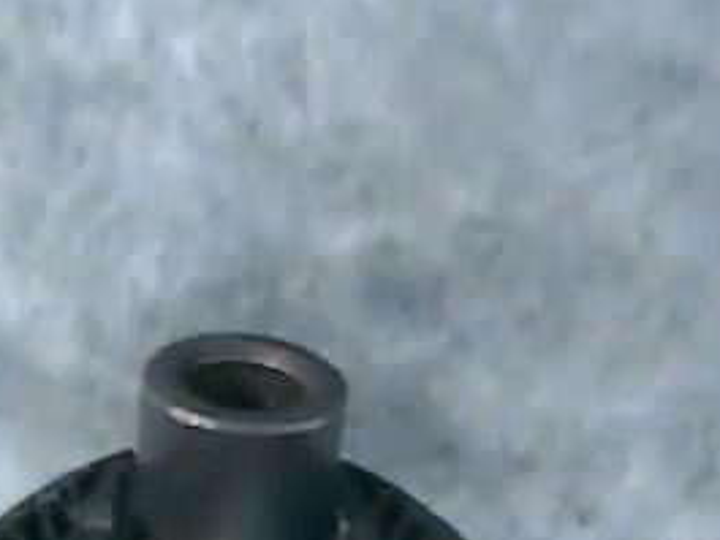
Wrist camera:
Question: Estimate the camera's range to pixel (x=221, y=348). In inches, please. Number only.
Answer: 4.5

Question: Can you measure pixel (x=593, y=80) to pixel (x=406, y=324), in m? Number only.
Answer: 0.030

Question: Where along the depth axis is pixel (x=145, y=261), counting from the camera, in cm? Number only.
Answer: 11.9

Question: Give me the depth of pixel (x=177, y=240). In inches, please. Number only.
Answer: 4.7

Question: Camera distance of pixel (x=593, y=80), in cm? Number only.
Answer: 11.6

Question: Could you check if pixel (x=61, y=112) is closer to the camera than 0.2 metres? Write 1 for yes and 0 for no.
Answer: 1

